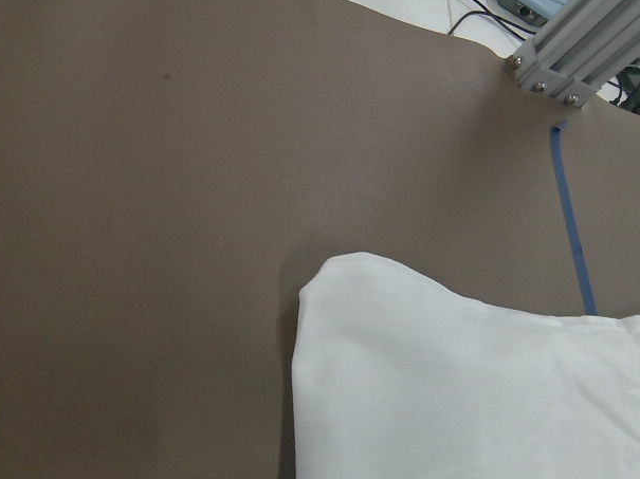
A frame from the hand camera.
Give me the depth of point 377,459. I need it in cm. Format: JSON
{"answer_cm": 21.8}
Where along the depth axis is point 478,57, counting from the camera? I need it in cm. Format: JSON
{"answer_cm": 38.4}
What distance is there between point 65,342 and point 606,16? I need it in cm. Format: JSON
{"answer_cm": 37.3}
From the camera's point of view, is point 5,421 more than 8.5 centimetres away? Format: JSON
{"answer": true}
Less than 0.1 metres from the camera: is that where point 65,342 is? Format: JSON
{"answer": false}
